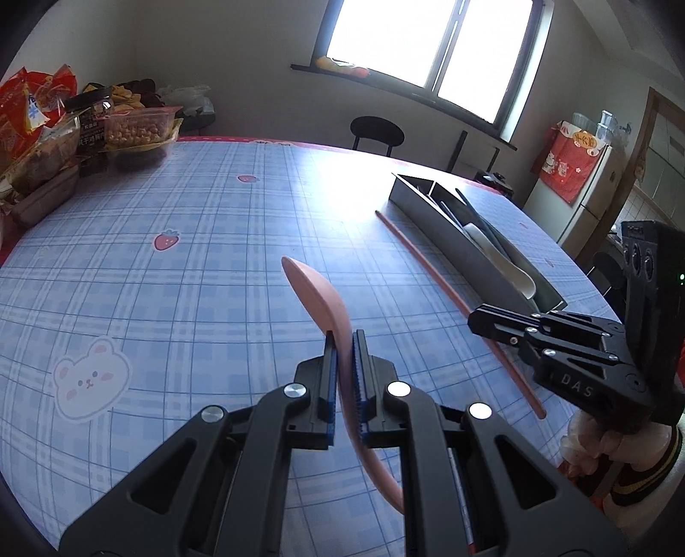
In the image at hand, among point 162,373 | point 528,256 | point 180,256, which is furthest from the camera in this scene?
point 528,256

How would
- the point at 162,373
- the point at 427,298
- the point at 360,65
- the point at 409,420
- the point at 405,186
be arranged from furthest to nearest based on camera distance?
the point at 360,65 > the point at 405,186 > the point at 427,298 > the point at 162,373 > the point at 409,420

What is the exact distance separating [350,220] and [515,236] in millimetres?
368

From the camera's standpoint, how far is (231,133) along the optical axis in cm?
100.6

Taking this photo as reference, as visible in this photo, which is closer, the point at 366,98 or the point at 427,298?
the point at 427,298

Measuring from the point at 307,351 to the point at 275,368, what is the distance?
0.96 inches

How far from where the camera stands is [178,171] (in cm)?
29.8

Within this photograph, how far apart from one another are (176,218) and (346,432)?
24.1 centimetres

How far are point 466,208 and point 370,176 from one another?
178 mm

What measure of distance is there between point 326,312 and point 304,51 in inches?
48.95

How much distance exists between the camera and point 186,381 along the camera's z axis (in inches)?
4.76

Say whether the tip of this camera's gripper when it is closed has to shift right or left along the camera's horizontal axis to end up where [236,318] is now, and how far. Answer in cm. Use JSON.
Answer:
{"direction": "left", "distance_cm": 7.0}

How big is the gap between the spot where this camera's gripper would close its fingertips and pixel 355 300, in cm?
7.6

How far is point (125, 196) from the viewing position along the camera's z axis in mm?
228

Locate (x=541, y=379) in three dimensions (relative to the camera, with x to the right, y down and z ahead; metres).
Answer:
(0.109, 0.057, 0.105)

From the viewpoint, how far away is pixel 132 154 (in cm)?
25.3

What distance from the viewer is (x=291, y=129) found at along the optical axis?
42.53 inches

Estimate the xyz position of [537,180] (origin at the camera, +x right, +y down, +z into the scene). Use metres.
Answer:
(1.478, -0.713, 1.496)

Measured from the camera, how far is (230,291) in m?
0.179

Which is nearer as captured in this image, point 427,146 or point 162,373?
point 162,373

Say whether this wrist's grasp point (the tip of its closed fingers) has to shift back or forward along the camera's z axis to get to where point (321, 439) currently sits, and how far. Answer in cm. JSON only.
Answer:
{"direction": "back", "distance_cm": 6.5}

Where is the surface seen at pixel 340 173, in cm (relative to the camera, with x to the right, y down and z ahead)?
(-0.4, -16.7, 41.2)

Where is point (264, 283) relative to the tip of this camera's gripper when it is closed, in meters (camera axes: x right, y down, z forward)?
(-0.058, -0.028, 0.062)

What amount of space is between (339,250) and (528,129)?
6.614 feet

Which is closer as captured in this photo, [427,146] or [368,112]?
[368,112]

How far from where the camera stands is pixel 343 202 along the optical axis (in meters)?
0.330

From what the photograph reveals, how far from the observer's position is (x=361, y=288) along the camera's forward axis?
21.7cm
